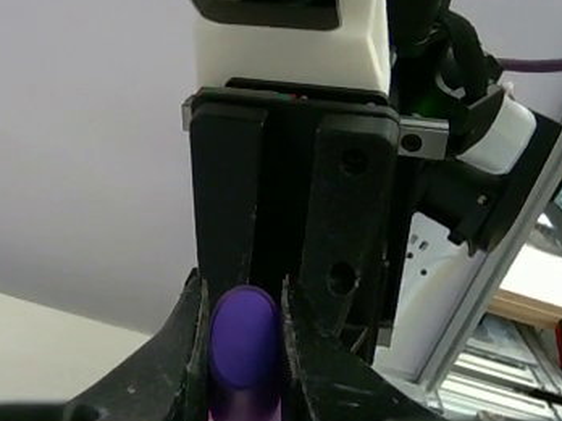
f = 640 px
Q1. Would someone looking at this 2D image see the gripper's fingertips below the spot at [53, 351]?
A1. no

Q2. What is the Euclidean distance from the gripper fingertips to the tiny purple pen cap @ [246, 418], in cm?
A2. 3

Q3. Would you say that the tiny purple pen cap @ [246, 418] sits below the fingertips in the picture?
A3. yes

